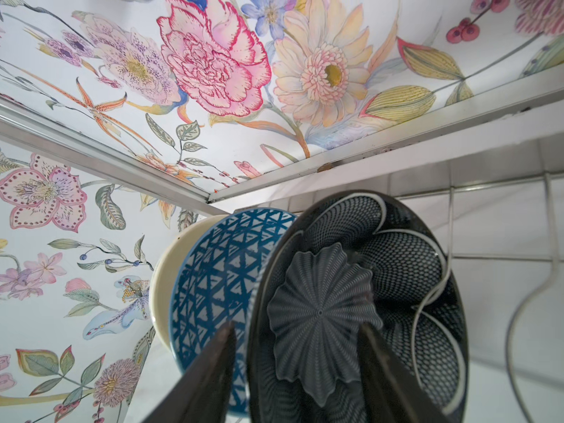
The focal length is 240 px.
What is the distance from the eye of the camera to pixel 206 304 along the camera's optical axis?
0.481 ft

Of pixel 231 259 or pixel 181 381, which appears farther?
pixel 231 259

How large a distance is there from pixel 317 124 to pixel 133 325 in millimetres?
635

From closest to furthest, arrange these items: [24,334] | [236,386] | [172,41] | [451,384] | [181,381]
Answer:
[181,381], [451,384], [236,386], [172,41], [24,334]

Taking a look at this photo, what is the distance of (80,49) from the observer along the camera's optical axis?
0.308 meters

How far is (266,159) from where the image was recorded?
1.403 feet

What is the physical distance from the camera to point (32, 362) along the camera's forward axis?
511 mm

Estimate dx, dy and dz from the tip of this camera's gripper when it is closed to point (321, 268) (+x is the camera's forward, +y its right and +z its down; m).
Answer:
(0.041, 0.020, -0.015)

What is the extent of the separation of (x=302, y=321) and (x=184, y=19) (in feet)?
0.905

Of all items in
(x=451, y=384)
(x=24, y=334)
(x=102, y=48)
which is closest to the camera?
(x=451, y=384)

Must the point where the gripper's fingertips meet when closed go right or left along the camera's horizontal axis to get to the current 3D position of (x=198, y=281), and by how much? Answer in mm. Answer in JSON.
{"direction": "left", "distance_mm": 53}

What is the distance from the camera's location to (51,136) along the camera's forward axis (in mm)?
522

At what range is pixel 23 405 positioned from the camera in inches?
19.74

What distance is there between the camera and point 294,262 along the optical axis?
0.413ft

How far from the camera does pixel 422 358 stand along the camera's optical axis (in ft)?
0.392

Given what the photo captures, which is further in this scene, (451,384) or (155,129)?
(155,129)

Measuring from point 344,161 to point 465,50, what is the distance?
153 mm

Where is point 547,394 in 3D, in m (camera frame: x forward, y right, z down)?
(0.107, 0.123, 0.079)

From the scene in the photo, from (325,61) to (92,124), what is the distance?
1.669 feet

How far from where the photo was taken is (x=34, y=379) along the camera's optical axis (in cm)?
51.1

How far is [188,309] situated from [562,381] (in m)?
0.186

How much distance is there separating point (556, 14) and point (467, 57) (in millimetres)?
49

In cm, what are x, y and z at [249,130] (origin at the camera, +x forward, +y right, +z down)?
(36.4, -5.0, -11.8)

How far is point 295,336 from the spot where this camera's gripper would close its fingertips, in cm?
3.2

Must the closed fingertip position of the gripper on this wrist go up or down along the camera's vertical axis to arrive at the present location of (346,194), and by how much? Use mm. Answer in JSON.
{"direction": "up", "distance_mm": 53}

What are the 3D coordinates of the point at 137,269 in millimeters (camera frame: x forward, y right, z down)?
(626, -366, 137)

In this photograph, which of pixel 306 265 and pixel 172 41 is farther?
pixel 172 41
